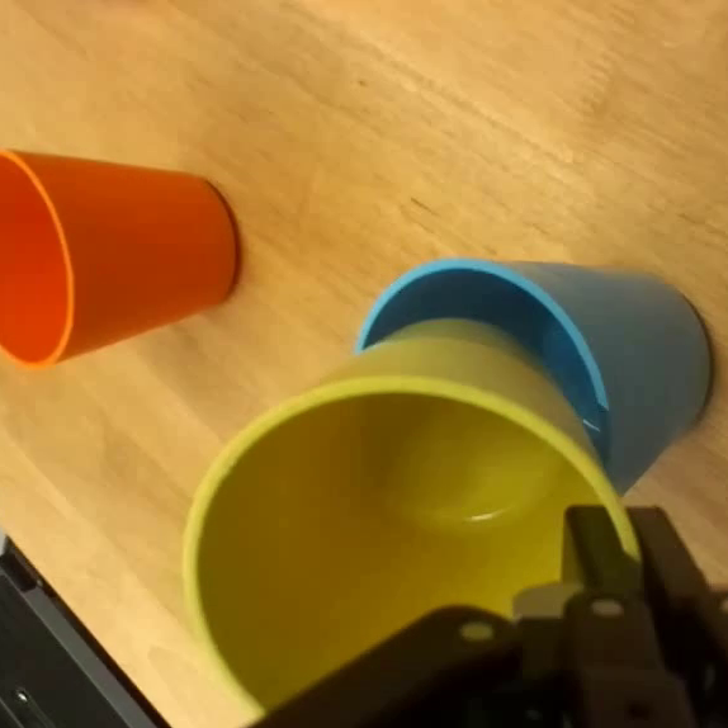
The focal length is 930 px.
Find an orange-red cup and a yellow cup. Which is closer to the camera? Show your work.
Orange-red cup: at (94, 239), depth: about 32.5 cm
Yellow cup: at (387, 492), depth: about 23.5 cm
Comparison: 23.5 < 32.5
Answer: yellow cup
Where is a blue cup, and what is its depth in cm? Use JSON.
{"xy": [608, 325], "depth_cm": 21.5}
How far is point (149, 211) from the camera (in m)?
0.34
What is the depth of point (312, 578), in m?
0.20
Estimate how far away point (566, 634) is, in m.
0.12
